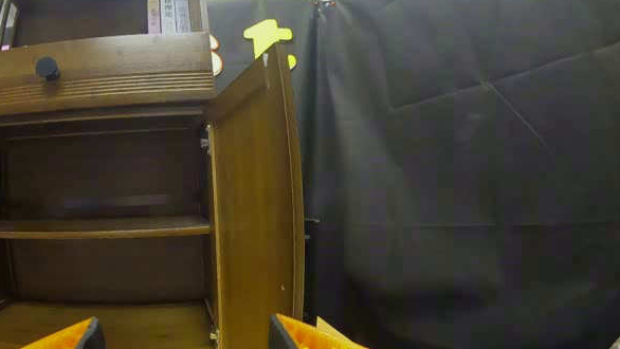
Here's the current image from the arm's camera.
* **point column 414, row 298 z distance from camera:** 854mm.
* **point column 222, row 29 z distance from camera:** 1225mm.
* **the brown wooden shoe cabinet at pixel column 72, row 78 z distance from camera:** 427mm.
* **point column 143, row 281 z distance from camera:** 747mm.
* **point column 162, row 17 z distance from camera:** 709mm.
* **point column 205, row 294 z distance from camera:** 750mm.
* **greater camera distance (point column 2, row 269, point column 240, row 276):** Point column 2, row 269.
* **real distance point column 222, row 29 to the brown wooden shoe cabinet at pixel column 72, row 78:** 937mm.
